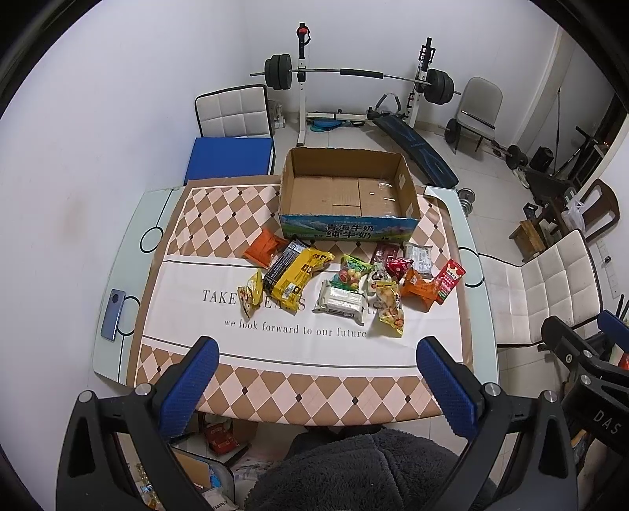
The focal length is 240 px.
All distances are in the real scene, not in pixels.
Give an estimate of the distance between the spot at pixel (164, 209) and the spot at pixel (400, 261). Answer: 76.6 centimetres
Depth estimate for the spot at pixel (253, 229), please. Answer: 64.6 centimetres
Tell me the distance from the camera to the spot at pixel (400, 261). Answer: 55.7 centimetres
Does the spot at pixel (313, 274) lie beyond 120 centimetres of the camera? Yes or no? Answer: no
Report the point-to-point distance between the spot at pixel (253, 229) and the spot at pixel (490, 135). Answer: 226.1 centimetres
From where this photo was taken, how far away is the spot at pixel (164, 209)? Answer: 70.0 centimetres
